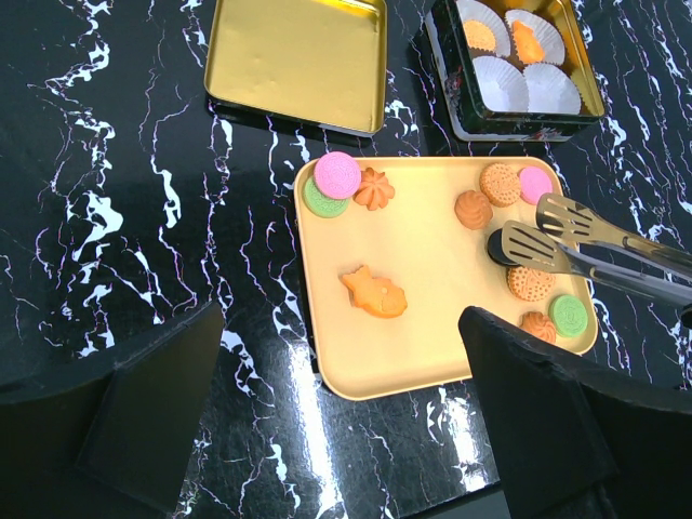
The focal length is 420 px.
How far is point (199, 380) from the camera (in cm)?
12.6
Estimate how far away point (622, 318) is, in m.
0.47
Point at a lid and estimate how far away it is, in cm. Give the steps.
Location: (297, 60)
Opposite edges: (205, 68), (386, 68)
Size in pixels = 386 - 205 = 181 px
True size ≈ 18.5 cm
Distance = focal length × true size / size in pixels = 420 × 18.5 / 181 = 42.9 cm
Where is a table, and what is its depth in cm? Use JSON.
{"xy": [130, 195], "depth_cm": 34.9}
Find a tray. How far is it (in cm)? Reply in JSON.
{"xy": [433, 281], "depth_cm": 41.0}
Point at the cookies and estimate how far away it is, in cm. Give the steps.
Location: (374, 292)
Opposite edges: (341, 275), (403, 310)
Size in pixels = √((403 - 341)² + (310 - 275)²) = 71 px
True size ≈ 6.4 cm
Distance = focal length × true size / size in pixels = 420 × 6.4 / 71 = 37.9 cm
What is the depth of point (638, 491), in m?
0.07
